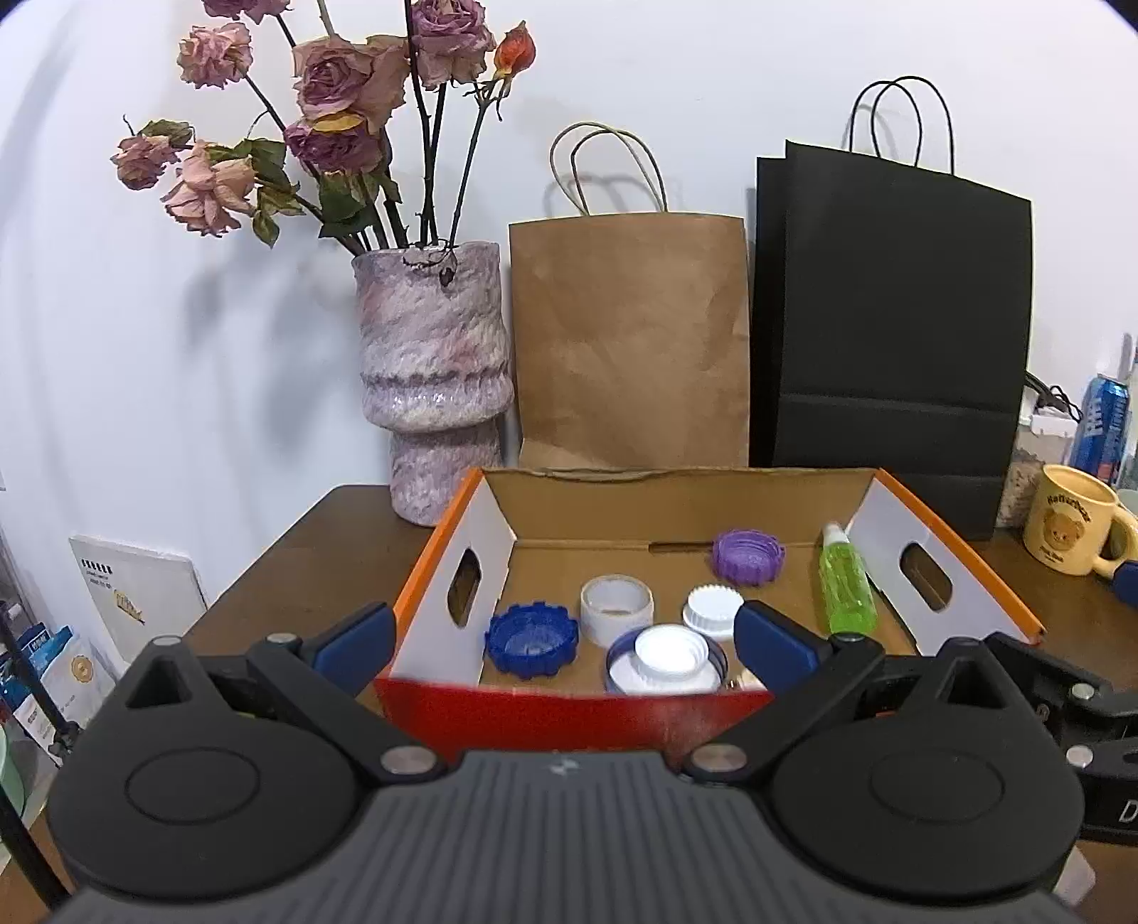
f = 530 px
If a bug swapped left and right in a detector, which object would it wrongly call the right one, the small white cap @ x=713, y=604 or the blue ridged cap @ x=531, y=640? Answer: The blue ridged cap
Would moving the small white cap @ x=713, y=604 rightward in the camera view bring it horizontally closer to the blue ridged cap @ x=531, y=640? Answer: No
